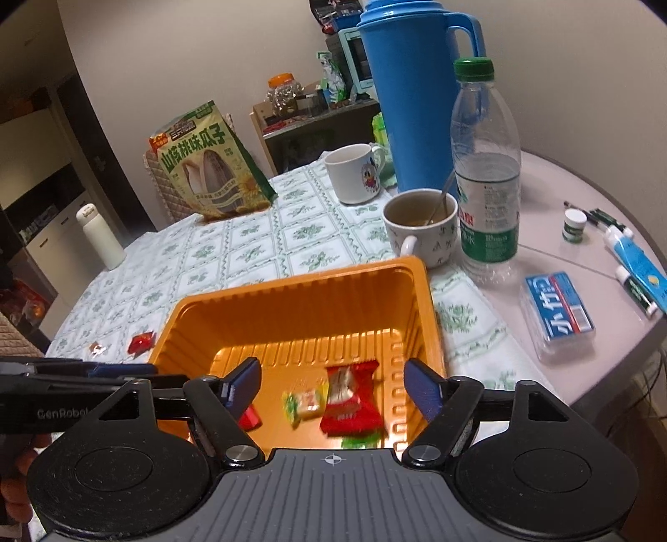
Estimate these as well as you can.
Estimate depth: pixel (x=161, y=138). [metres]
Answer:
0.512
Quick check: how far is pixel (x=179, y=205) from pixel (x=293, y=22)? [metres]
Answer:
1.014
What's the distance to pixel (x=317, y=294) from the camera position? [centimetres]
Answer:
29.5
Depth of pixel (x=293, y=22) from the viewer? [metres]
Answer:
1.038
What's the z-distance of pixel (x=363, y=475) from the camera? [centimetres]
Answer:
5.2
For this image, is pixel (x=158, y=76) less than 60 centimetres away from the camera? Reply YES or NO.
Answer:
NO
